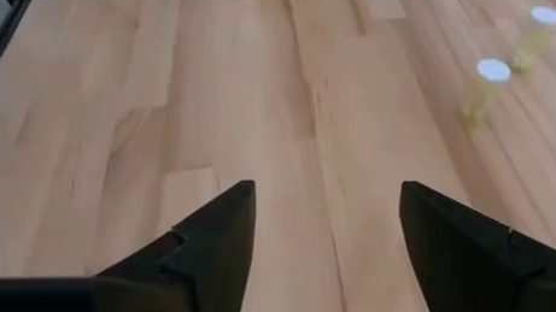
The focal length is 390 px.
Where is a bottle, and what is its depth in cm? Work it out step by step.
Location: (533, 42)
Opposite edges: (520, 72), (550, 8)
Span in the image = sqrt((550 - 520)^2 + (72 - 8)^2) = 71 px
True span: about 6.7 cm
Depth = focal length * true span / span in the image = 390 * 6.7 / 71 = 36.8 cm
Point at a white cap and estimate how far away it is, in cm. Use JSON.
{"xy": [544, 13], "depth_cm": 36.2}
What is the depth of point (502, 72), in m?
0.31
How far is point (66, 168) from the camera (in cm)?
33.7
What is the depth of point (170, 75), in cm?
40.7
